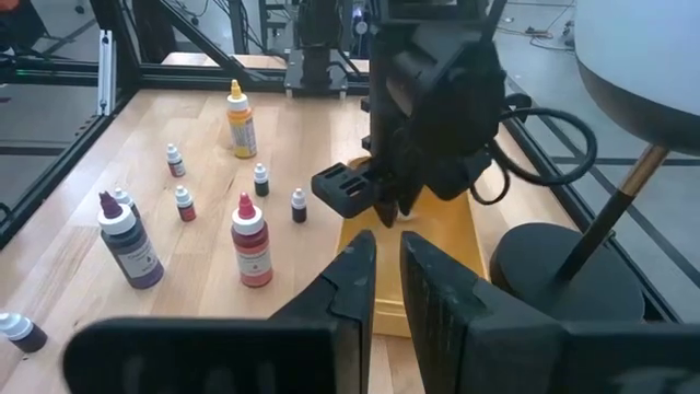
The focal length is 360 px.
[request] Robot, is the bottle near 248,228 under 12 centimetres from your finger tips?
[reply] no
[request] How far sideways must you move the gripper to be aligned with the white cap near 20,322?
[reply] left 29.1 centimetres
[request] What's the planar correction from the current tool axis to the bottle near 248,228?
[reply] left 10.2 centimetres, down 8.6 centimetres
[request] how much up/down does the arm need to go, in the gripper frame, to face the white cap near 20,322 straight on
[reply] down 15.1 centimetres
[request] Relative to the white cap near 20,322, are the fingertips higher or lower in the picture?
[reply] higher
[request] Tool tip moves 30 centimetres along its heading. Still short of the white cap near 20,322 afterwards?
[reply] no
